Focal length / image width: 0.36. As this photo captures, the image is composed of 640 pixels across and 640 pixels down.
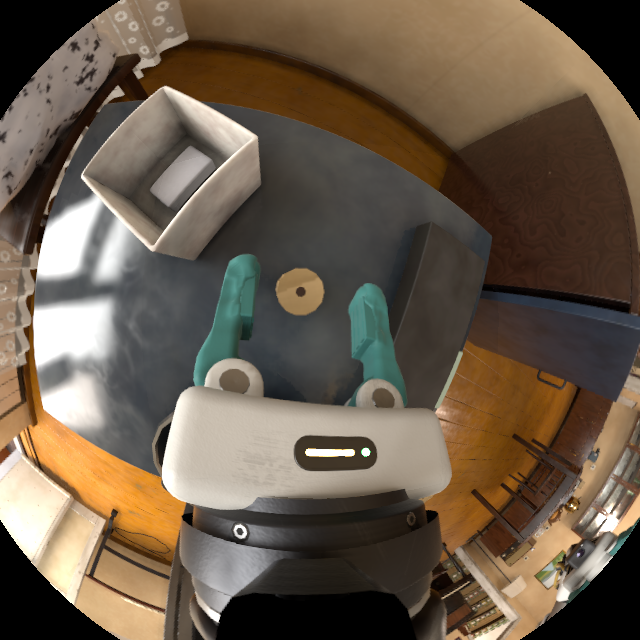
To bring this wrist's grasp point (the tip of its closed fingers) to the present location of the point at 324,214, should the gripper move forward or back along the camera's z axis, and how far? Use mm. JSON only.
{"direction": "forward", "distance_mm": 54}

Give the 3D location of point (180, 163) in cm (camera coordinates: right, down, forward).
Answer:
(-10.9, -12.3, 12.4)

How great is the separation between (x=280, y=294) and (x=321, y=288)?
26mm

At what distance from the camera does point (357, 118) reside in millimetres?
607

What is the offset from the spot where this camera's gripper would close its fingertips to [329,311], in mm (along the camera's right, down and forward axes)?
(15, 11, 70)

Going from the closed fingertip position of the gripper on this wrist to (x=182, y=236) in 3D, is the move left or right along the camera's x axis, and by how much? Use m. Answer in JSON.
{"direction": "left", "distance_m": 0.075}

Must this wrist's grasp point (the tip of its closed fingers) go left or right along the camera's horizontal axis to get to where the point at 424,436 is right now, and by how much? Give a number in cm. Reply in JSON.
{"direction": "right", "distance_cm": 3.5}

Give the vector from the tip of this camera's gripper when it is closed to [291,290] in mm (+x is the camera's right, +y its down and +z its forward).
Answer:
(-11, 0, 18)

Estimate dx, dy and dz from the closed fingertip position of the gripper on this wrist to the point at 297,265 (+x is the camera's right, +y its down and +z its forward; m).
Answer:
(-0.011, -0.026, 0.057)

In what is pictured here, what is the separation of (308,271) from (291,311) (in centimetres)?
2.7

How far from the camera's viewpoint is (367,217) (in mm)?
184

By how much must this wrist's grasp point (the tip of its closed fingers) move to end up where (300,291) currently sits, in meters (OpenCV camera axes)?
(-0.006, 0.000, 0.019)

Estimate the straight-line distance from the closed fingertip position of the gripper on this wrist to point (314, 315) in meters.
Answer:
0.069

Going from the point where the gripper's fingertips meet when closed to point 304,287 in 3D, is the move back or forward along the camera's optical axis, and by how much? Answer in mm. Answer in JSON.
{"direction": "forward", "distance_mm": 20}

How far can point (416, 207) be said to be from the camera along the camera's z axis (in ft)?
0.628

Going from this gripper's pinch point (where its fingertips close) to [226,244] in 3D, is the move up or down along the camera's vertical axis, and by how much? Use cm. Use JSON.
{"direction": "up", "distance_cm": 4.2}

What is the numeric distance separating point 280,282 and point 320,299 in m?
0.028

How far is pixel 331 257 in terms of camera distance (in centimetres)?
18.4

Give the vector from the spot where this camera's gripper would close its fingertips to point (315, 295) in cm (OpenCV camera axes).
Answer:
(0.4, 0.3, 2.2)

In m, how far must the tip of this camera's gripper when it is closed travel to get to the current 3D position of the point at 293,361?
0.090
